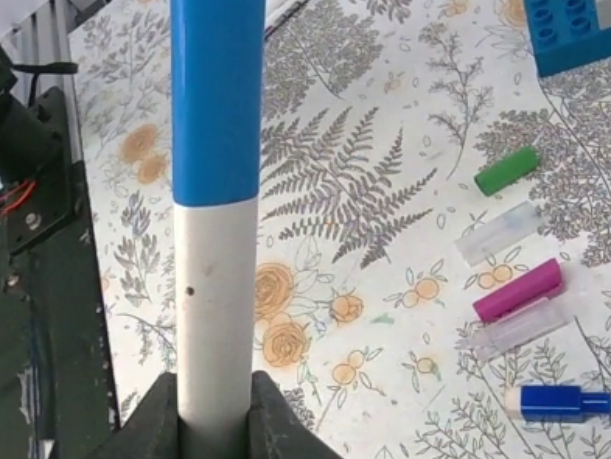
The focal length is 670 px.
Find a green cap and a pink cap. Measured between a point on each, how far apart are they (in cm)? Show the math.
Green cap: at (520, 162), depth ~ 34.3 cm
Pink cap: at (538, 283), depth ~ 30.4 cm
Gap in the image plane ~ 6.4 cm
Depth gap = 34.3 - 30.4 = 3.9 cm
Straight-line distance = sqrt(gap in the image plane**2 + depth gap**2) = sqrt(6.4**2 + 3.9**2) = 7.5 cm
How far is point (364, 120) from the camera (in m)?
0.43
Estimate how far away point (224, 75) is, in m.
0.09
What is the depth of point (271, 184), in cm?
44.4
